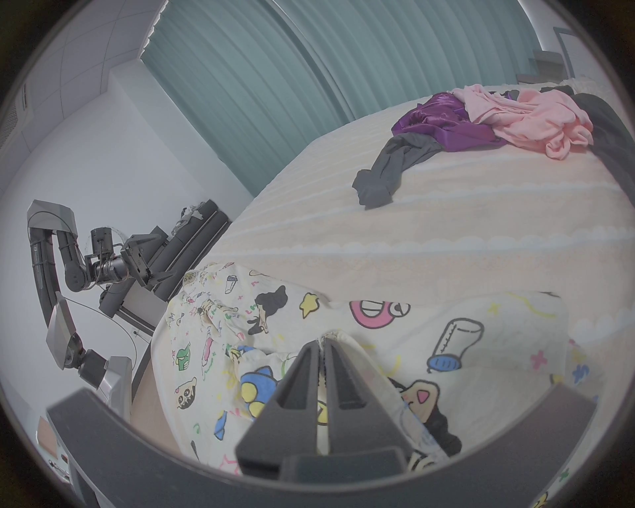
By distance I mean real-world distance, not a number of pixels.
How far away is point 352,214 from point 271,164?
1.862 metres

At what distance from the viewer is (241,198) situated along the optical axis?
2.063m

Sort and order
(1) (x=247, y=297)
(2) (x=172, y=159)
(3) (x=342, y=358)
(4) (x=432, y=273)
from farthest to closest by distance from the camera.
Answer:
(2) (x=172, y=159)
(1) (x=247, y=297)
(4) (x=432, y=273)
(3) (x=342, y=358)

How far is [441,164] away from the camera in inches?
7.71

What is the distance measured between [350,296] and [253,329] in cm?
10.6

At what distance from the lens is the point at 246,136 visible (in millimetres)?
1504

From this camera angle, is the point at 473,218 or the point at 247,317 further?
the point at 247,317

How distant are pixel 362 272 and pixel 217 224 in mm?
2034

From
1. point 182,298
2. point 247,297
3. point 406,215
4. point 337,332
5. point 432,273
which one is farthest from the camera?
point 182,298

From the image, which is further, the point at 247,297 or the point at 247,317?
the point at 247,297

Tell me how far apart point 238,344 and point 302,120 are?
168.9cm

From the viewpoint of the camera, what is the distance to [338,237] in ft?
0.683

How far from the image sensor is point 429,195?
0.171 meters

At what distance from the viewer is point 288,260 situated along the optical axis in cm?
23.0

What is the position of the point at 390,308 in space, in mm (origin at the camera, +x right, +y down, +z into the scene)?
(53, 39, 114)

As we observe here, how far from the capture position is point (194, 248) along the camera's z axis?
1.531 meters

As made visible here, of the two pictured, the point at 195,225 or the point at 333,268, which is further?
the point at 195,225

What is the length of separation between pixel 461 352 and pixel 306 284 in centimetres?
14.5

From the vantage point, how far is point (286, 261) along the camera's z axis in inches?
9.01

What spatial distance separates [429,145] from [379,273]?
0.239 meters

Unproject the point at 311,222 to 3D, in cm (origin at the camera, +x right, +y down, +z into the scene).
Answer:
(-0.9, -5.0, 26.9)

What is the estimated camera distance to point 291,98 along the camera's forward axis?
3.675 feet

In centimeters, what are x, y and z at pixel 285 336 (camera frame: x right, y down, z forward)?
(-2.4, 6.2, 11.9)
